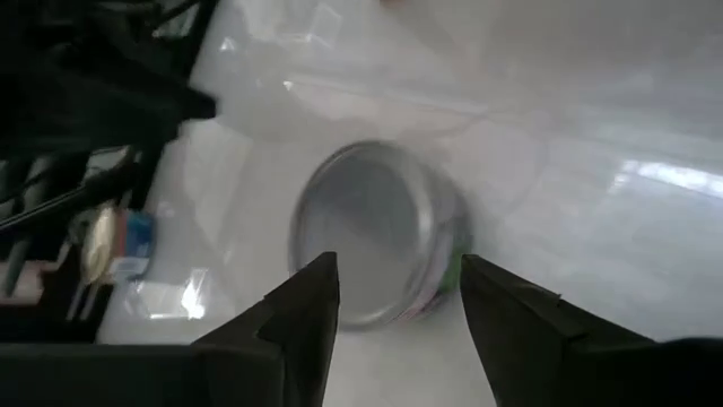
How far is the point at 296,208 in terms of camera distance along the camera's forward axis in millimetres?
184

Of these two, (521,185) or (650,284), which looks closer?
(650,284)

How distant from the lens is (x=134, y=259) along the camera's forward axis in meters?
0.379

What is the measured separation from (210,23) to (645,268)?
467mm

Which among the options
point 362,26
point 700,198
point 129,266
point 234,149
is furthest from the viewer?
point 129,266

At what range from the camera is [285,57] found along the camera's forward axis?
0.975 feet

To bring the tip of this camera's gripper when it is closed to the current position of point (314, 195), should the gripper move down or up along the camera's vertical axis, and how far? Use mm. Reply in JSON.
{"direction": "up", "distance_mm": 23}

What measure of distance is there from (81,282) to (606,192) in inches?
23.82

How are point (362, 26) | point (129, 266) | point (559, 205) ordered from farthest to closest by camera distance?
1. point (129, 266)
2. point (362, 26)
3. point (559, 205)

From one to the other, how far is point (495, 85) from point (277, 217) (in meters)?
0.167

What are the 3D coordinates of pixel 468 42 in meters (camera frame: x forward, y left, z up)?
(0.184, -0.052, 0.082)

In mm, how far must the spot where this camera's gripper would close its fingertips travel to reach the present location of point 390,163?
55

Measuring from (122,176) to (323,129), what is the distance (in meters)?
0.311

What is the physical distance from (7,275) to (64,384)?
81.6 centimetres

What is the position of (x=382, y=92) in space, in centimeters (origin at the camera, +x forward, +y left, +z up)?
(21.7, -0.9, 6.7)

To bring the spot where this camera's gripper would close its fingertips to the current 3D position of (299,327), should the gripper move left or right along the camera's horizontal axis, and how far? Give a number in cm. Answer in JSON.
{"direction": "left", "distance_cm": 2.3}

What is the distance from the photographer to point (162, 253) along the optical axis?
1.252 feet

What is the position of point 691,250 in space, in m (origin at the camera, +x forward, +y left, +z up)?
(0.114, -0.102, -0.014)

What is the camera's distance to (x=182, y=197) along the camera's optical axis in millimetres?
375

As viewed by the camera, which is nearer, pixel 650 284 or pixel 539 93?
pixel 650 284

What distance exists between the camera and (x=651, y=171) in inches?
4.90

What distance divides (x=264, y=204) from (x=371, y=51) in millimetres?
132

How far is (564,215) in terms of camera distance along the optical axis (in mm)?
140

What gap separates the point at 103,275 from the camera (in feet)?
1.218

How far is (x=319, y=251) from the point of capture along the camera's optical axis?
17.0 centimetres

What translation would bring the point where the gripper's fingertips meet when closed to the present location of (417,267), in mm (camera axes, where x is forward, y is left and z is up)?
(27, -8, -5)

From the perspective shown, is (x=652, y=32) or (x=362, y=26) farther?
(x=362, y=26)
